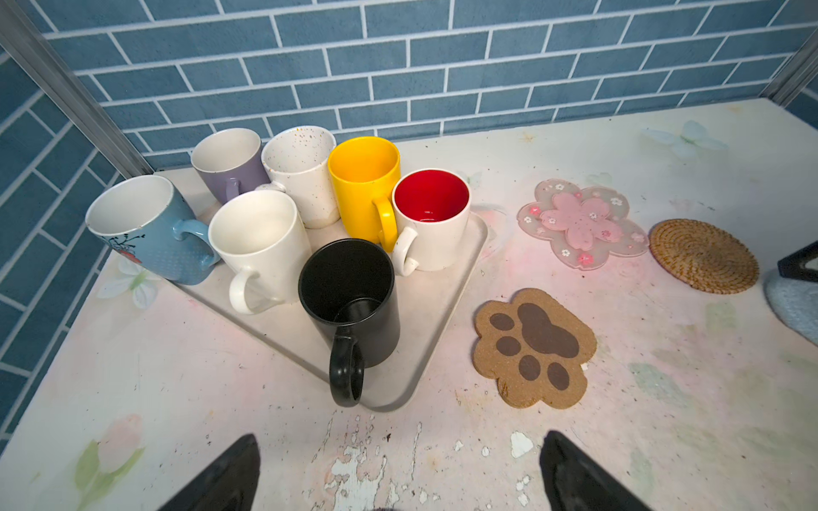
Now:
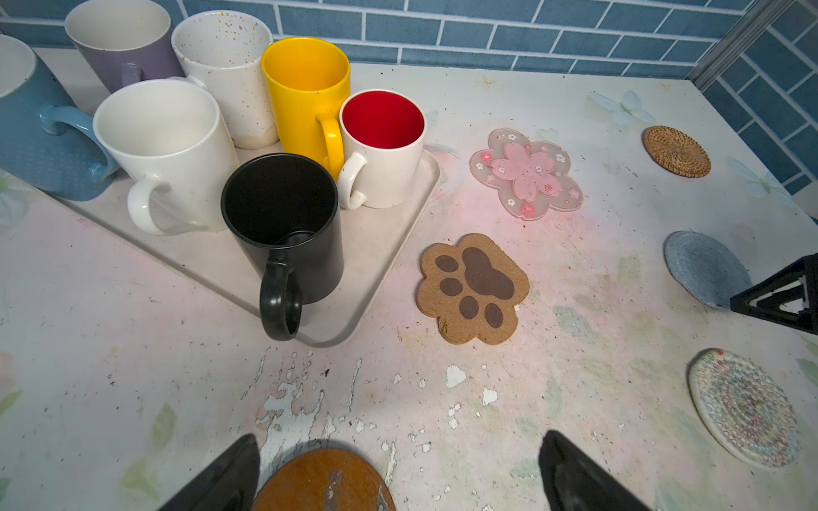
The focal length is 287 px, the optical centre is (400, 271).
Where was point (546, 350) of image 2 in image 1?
[626, 416]
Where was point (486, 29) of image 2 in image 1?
[522, 92]
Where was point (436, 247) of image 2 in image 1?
[489, 305]
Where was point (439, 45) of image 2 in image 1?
[478, 113]
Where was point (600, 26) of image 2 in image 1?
[644, 67]
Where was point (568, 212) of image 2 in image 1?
[632, 258]
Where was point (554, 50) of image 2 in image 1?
[596, 97]
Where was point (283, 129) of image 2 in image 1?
[344, 212]
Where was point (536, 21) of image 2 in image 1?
[573, 76]
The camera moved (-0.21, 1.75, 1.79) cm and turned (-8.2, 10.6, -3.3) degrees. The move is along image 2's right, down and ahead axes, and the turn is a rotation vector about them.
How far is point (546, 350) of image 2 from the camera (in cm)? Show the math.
Match in image 1: (626, 416)
Lens distortion: small, but non-square pixels can throw off triangulation
Depth by eye ≈ 29.1 cm
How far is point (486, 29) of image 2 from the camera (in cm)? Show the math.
Match in image 1: (522, 92)
Lens distortion: small, but non-square pixels can throw off triangulation
Depth by eye ≈ 47.7 cm
